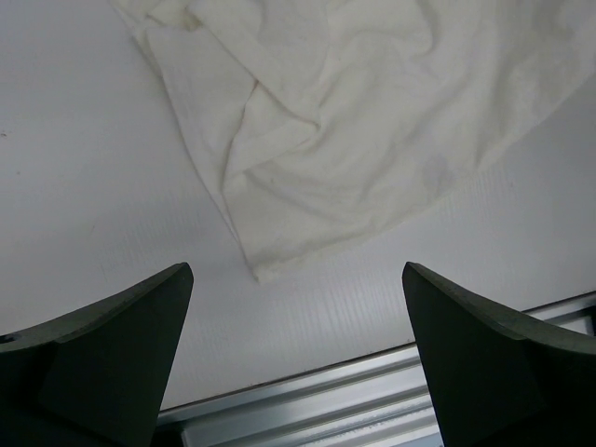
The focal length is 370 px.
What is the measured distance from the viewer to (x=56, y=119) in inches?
11.88

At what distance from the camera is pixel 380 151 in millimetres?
331

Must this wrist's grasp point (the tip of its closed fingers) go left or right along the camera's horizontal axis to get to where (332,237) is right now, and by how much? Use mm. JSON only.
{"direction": "right", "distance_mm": 31}

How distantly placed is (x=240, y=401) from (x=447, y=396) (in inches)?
10.26

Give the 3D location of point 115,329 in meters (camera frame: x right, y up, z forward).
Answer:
(-0.046, -0.025, 0.090)

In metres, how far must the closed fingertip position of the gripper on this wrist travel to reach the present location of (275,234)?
0.175

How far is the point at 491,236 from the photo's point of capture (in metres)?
0.347

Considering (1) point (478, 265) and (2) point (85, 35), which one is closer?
(2) point (85, 35)

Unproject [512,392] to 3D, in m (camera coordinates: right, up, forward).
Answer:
(0.044, -0.033, 0.074)

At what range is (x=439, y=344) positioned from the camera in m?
0.114

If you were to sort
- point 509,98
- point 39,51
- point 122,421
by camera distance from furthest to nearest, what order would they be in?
point 509,98, point 39,51, point 122,421

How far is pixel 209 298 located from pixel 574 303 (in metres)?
0.354

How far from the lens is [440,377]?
112mm

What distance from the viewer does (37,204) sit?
0.303 m

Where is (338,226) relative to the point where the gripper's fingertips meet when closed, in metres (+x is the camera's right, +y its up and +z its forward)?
(0.036, 0.019, 0.180)

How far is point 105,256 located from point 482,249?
34.2 centimetres

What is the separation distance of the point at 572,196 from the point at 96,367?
42.1 cm

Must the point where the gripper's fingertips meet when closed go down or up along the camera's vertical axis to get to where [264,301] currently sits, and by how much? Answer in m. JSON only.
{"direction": "down", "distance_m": 0.047}

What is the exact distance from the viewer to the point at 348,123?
1.074ft

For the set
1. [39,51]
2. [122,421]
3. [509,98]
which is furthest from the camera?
[509,98]

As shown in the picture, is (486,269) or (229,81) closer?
(229,81)

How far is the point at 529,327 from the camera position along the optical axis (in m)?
0.082

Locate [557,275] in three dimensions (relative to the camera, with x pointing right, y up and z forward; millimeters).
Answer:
(254, -45, 357)

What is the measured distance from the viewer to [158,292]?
4.62 inches

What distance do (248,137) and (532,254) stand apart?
293mm

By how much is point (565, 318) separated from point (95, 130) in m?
0.472
